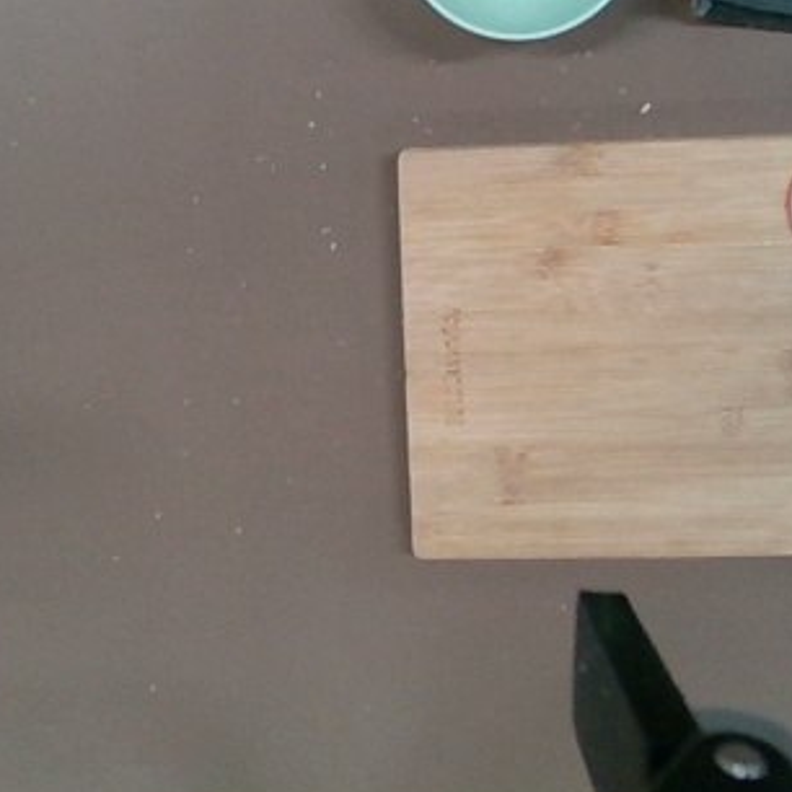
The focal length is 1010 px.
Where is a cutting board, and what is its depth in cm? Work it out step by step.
Location: (617, 309)
Edge pixels: (658, 140), (672, 554)
Span in pixels = sqrt((672 - 658)^2 + (554 - 140)^2) = 414 px
True span ≈ 23.7 cm
Depth = focal length * true span / span in pixels = 1010 * 23.7 / 414 = 57.8 cm
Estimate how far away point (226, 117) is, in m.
0.554
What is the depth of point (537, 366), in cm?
55.3
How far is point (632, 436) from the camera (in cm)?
55.8
